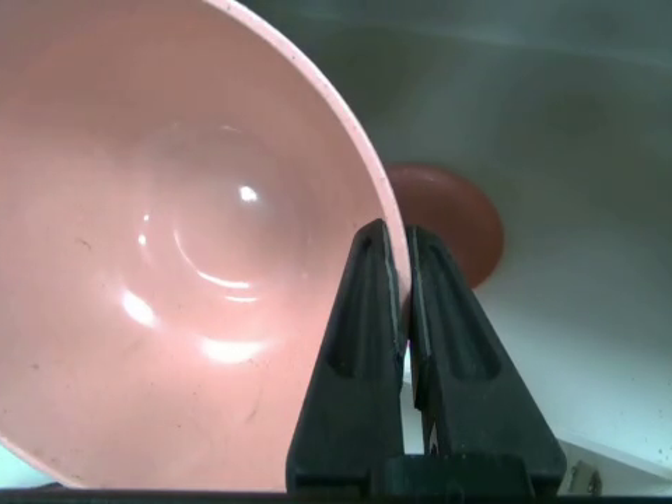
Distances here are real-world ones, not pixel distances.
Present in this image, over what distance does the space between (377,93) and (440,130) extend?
4.29 inches

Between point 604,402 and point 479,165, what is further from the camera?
point 479,165

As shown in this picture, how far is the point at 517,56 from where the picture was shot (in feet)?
1.82

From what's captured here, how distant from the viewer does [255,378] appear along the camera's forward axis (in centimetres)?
17.5

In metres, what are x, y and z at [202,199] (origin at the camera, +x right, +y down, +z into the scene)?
(-0.051, -0.020, 0.179)

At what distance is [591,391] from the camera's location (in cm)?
28.2

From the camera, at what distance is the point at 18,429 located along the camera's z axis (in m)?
0.16

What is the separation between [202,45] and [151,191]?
0.07m

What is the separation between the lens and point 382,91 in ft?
1.84

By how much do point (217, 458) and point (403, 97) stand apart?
48.4 centimetres

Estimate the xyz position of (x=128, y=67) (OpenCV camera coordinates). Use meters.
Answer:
(-0.067, -0.060, 0.152)

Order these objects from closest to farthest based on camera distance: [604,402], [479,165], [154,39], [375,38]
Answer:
[154,39] < [604,402] < [479,165] < [375,38]

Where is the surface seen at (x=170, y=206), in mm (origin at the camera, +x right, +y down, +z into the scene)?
(-64, -18, 183)

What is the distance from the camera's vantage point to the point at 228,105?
0.15m

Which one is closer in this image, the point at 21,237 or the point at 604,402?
the point at 21,237

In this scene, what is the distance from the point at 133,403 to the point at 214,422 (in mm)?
31

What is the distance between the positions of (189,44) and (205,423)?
0.13m

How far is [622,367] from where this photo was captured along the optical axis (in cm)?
29.0

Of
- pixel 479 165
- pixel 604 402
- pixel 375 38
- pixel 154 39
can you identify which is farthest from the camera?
pixel 375 38

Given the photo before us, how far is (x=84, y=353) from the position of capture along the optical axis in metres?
0.17

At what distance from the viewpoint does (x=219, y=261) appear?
0.18m

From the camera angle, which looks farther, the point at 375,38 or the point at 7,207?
the point at 375,38

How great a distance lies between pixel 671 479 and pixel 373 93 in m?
0.48
